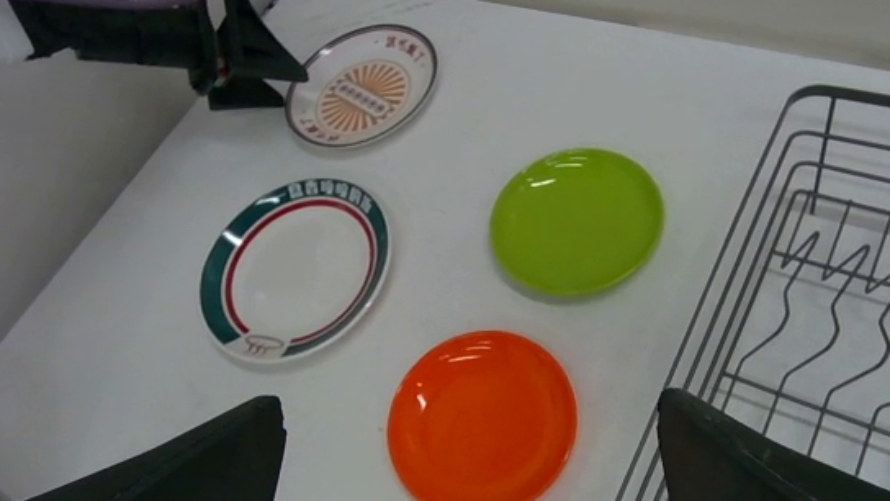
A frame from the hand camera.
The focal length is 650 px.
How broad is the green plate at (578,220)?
15.0 cm
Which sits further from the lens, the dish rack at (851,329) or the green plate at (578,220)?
the green plate
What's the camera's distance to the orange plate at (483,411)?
51.3 cm
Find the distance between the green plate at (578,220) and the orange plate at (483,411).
18.9 cm
